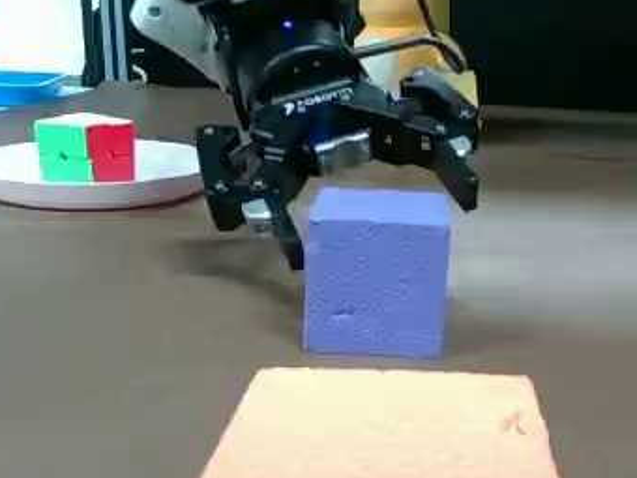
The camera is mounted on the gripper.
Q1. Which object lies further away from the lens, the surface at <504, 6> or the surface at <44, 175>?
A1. The surface at <504, 6> sits farther back.

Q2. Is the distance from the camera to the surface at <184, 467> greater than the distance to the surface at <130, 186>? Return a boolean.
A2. false

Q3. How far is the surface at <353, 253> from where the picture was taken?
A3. Roughly 30.2 cm.

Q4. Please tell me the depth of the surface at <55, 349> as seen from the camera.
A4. Its depth is about 32.2 cm.

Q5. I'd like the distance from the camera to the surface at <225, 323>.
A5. It's roughly 35.1 cm from the lens.

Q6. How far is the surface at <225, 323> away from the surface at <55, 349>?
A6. Best guess: 7.2 cm.

